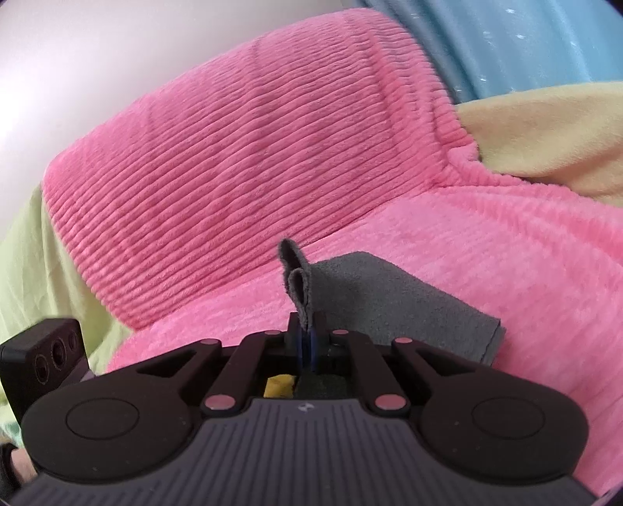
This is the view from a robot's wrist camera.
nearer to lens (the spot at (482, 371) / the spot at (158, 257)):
The spot at (482, 371).
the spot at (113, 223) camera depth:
17.4 inches.
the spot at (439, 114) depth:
18.7 inches.
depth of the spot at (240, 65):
17.5 inches.
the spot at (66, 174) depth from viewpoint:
15.8 inches.
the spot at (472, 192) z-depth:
16.5 inches.
